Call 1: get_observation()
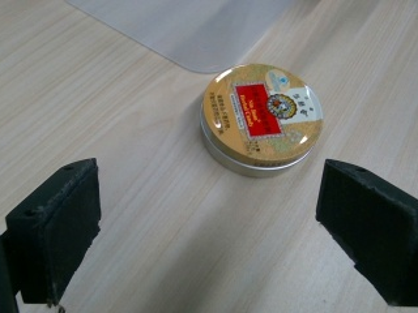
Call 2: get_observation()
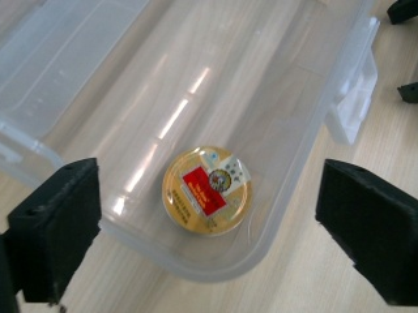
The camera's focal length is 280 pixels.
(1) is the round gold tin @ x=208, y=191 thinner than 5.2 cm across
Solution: No
